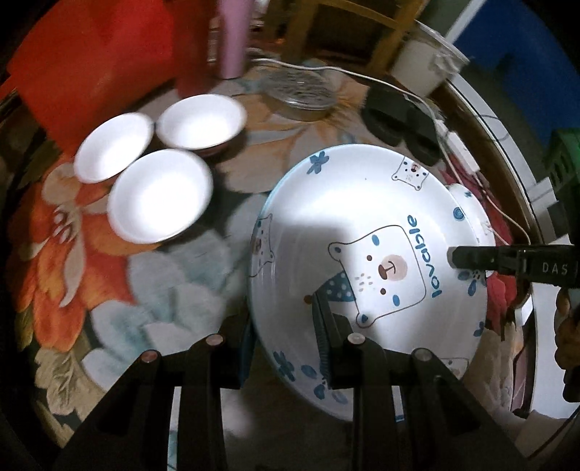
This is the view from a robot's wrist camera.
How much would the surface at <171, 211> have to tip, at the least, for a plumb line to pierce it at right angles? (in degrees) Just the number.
6
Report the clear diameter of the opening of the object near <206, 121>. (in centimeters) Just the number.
10.0
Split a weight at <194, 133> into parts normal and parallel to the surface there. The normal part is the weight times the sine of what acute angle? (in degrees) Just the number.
68
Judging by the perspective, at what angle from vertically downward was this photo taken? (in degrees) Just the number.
25
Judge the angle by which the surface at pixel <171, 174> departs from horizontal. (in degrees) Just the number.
49
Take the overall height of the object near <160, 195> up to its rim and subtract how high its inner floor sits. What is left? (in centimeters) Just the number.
3.5
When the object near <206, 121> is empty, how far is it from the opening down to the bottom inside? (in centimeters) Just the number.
3.7
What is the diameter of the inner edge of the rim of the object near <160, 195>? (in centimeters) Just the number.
10.1
